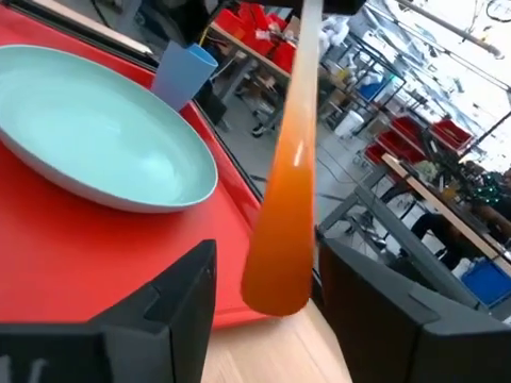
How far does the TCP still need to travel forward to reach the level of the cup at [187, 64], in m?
0.416 meters

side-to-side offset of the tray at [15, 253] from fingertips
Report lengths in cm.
left: 15.0 centimeters

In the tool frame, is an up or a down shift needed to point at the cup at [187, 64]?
up

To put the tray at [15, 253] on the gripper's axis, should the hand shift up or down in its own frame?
down

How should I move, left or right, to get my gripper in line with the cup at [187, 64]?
left

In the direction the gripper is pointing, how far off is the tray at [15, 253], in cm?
9.4 centimeters

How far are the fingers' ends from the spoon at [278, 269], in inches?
0.5 inches

